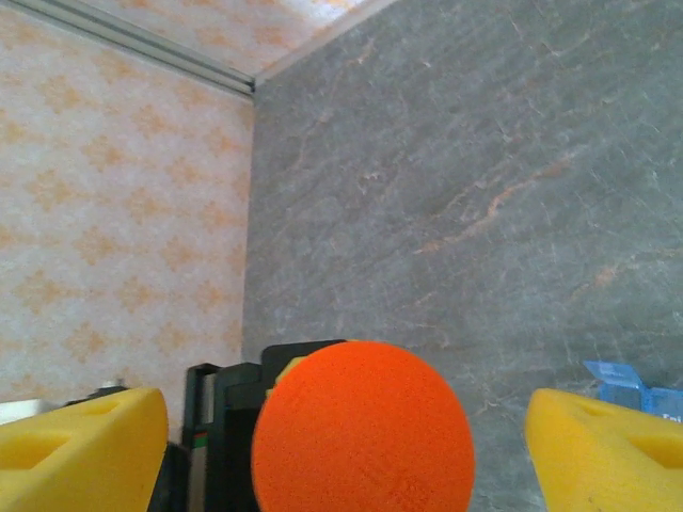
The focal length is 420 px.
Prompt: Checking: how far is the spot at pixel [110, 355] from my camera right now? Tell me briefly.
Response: Approximately 63.2 cm.

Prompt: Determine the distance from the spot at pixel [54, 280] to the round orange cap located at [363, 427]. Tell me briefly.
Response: Best guess: 64.4 cm.

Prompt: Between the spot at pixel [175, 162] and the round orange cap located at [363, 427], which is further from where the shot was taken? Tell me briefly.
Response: The spot at pixel [175, 162], I'd say.

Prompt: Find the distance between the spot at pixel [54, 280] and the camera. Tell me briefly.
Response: Around 58.9 cm.

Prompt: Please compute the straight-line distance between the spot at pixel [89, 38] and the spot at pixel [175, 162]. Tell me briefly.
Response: About 21.5 cm.

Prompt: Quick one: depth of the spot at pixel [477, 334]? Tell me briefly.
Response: I'd estimate 39.6 cm.

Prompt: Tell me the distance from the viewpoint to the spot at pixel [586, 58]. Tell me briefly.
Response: Somewhere near 34.7 cm.

